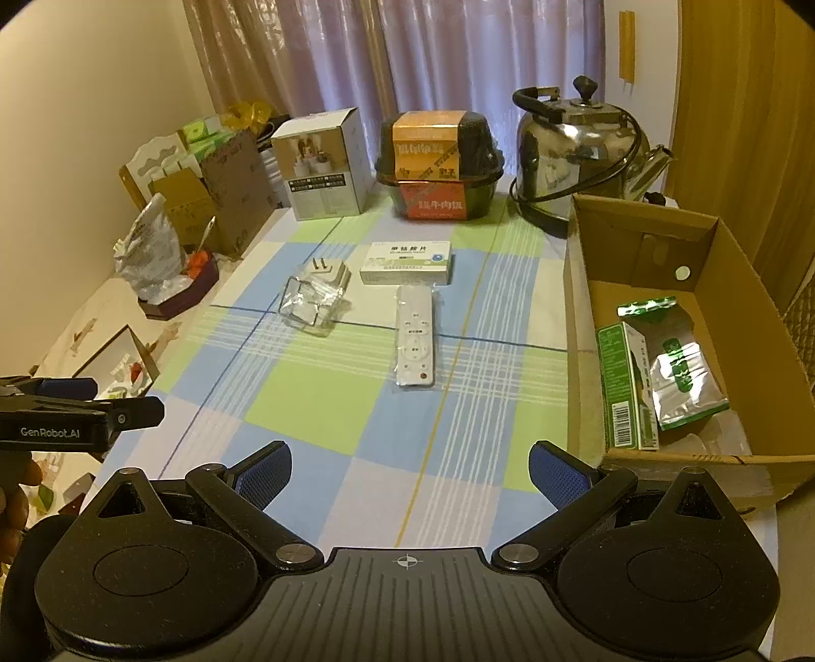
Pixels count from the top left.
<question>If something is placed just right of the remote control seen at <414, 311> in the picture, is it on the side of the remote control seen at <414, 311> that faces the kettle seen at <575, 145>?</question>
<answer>Yes.</answer>
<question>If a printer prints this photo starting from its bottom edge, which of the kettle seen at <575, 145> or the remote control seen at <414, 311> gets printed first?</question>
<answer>The remote control.</answer>
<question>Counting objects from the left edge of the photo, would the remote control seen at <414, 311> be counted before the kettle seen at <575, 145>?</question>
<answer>Yes.</answer>
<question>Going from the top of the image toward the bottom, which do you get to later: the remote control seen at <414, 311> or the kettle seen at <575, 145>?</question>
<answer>The remote control.</answer>
